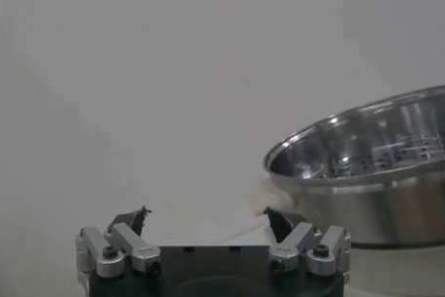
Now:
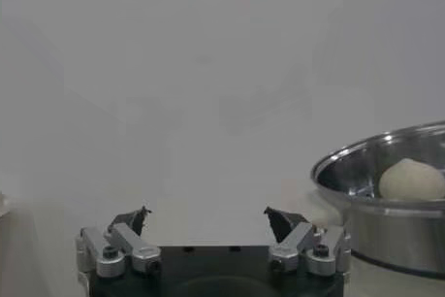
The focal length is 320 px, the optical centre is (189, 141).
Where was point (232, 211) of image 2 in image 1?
[196, 207]
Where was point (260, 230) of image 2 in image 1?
[225, 223]
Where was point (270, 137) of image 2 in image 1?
[227, 130]
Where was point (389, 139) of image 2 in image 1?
[335, 121]
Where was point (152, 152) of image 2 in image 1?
[109, 157]
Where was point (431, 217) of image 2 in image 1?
[374, 191]
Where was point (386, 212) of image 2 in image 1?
[334, 190]
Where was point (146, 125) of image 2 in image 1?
[100, 129]
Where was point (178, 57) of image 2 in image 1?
[127, 57]
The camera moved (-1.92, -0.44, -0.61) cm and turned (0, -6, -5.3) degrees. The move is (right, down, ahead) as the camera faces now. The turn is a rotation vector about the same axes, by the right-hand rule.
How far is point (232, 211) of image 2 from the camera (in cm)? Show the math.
Same point in image 1: (196, 207)
Lens distortion: small
With the camera's turn undone = (196, 207) rotated by (0, 6, 5.3) degrees = (223, 209)
Disparity in x = 223 - 232 = -9 px, too small to triangulate
Estimated depth ≈ 70.9 cm
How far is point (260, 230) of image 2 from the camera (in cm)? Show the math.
Same point in image 1: (225, 223)
Lens distortion: small
With the camera's turn undone = (225, 223) rotated by (0, 6, 5.3) degrees = (251, 229)
Disparity in x = 251 - 260 = -9 px, too small to triangulate
Estimated depth ≈ 71.2 cm
